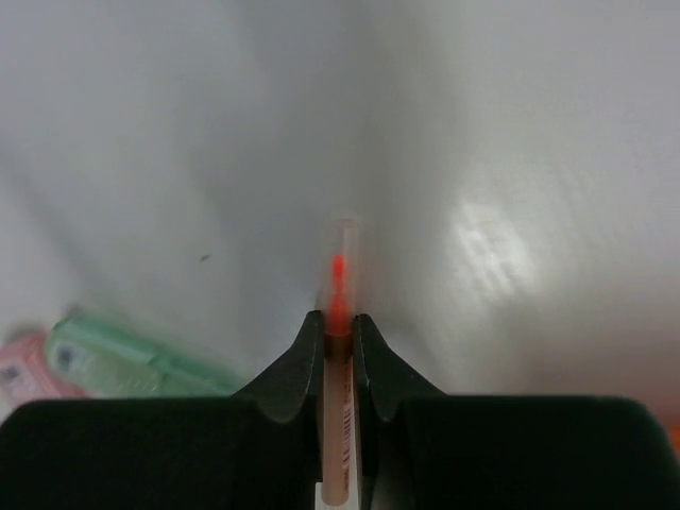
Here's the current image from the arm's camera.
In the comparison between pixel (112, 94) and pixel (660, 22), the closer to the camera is pixel (660, 22).
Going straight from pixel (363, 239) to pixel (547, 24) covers 83 millimetres.
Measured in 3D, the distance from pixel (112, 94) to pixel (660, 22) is 168 millimetres.
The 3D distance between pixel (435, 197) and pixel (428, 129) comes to 21 millimetres.
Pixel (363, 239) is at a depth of 143 millimetres.
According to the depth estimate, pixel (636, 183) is 125 millimetres from the camera.
